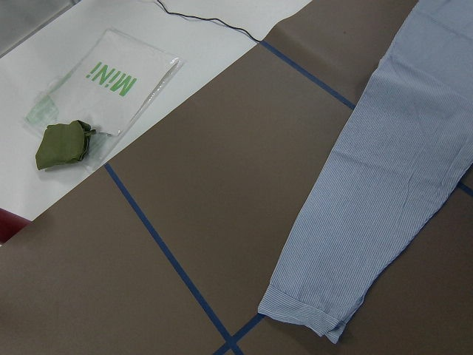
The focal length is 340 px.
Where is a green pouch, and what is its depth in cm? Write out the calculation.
Location: (64, 144)
Endpoints: (38, 148), (90, 138)
Span in pixels = √((90 − 38)² + (148 − 138)²) = 53 px
True span ≈ 12.5 cm
Depth = focal length × true span ÷ span in pixels = 340 × 12.5 ÷ 53 = 80.2 cm
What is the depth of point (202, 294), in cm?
51.8
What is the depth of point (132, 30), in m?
0.97
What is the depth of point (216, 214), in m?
0.57
